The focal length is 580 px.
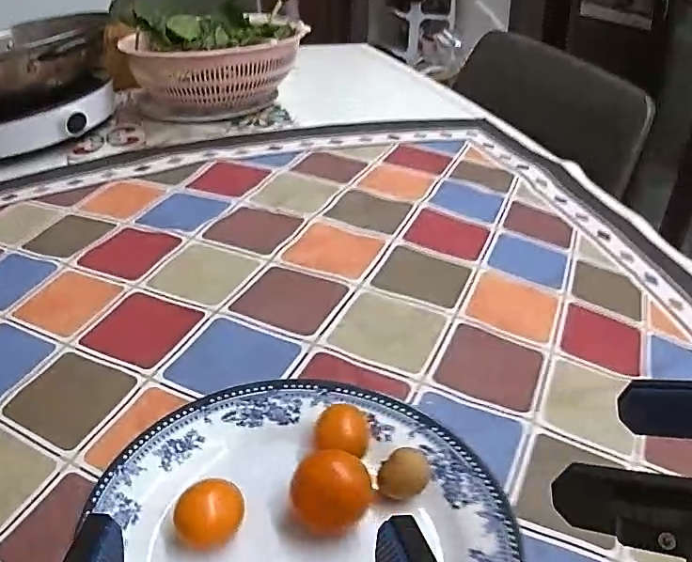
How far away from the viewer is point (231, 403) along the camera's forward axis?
31.6 centimetres

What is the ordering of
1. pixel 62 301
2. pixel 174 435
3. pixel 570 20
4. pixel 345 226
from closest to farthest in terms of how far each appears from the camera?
pixel 174 435 < pixel 62 301 < pixel 345 226 < pixel 570 20

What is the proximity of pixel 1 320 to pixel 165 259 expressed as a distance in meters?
0.141

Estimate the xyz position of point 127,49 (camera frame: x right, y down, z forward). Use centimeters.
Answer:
(-26.4, -30.8, 66.6)

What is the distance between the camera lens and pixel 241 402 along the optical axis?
31.7 cm

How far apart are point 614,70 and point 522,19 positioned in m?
0.442

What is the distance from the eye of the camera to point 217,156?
2.049 feet

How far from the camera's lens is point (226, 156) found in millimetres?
625

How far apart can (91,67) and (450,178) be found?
46.0 cm

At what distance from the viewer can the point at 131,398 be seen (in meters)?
0.329

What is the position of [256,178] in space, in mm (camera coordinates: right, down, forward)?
(-89, -106, 581)

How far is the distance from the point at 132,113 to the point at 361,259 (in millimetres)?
482

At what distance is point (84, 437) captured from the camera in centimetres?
30.0

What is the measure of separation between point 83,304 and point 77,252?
8.0 cm

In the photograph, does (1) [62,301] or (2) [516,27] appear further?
(2) [516,27]

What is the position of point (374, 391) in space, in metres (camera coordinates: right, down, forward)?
(0.017, 0.063, 0.329)

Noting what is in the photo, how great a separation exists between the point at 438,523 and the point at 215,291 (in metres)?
0.237

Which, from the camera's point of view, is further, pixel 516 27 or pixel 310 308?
pixel 516 27

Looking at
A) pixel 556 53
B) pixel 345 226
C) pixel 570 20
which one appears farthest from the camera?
pixel 570 20

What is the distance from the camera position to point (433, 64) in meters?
2.030

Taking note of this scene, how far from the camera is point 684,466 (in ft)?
1.041

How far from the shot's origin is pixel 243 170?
59.3cm

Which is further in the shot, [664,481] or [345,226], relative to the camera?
[345,226]
